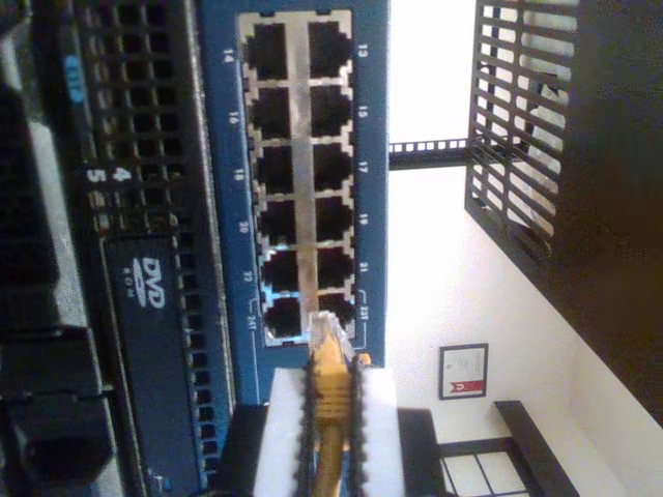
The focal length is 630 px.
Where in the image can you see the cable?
[329, 388]

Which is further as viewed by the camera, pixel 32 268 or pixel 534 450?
pixel 534 450

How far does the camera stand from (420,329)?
3527 millimetres

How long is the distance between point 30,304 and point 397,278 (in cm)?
313.2

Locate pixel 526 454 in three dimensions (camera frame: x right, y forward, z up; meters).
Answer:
(1.100, 3.726, -1.219)

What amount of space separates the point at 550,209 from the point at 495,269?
3.014 meters

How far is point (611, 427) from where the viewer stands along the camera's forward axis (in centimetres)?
330.6

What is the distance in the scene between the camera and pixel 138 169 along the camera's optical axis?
14.3 cm

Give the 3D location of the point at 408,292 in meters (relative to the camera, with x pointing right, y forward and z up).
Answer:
(0.368, 3.333, -0.245)

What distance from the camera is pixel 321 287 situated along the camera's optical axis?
174 mm

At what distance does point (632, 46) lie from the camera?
1.035ft

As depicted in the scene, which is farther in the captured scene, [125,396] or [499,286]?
[499,286]

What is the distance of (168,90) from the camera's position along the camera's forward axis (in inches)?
5.47

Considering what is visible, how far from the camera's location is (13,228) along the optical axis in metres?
0.143

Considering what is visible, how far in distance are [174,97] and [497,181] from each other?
0.439 m

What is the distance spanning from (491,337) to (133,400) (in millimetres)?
3606

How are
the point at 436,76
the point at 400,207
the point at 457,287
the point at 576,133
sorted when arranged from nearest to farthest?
1. the point at 576,133
2. the point at 436,76
3. the point at 400,207
4. the point at 457,287

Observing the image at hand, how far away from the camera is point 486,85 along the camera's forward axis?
550mm

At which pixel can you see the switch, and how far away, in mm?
[295, 177], 160 mm
